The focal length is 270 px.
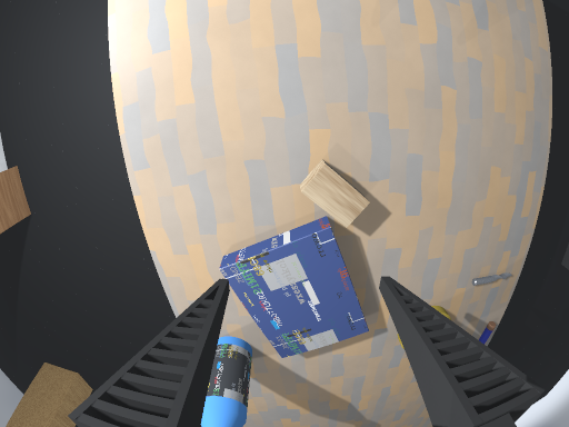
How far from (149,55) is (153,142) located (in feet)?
0.31

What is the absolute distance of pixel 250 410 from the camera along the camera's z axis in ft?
1.51

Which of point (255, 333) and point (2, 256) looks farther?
point (2, 256)

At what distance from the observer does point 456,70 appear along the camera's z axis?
0.23 metres

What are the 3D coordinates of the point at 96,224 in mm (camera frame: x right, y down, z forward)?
(-810, 45, 961)

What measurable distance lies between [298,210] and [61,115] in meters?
1.11

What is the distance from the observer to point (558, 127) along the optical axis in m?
0.79

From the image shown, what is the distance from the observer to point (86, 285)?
3.584 ft

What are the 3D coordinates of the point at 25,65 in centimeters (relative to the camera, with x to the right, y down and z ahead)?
(-115.9, -66.3, 66.1)

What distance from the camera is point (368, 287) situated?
1.082ft

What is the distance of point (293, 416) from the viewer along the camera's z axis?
473mm

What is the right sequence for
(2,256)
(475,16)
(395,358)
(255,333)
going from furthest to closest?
(2,256)
(395,358)
(255,333)
(475,16)

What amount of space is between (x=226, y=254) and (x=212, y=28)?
24.6 centimetres

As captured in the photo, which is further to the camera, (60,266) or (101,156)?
(60,266)

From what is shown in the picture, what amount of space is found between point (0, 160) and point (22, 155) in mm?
182

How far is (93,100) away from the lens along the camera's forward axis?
0.77 meters

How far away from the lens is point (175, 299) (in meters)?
0.34
